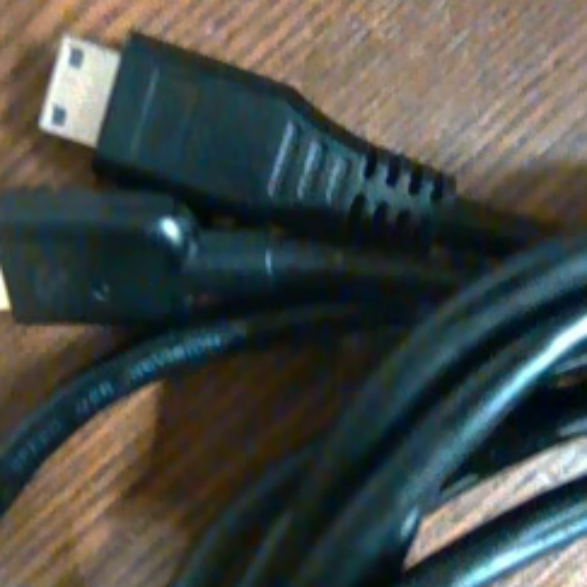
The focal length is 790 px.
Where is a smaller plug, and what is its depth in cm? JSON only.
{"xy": [109, 97], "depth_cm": 8.6}
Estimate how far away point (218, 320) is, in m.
0.09
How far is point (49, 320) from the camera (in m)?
0.09
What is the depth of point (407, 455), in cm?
7.3
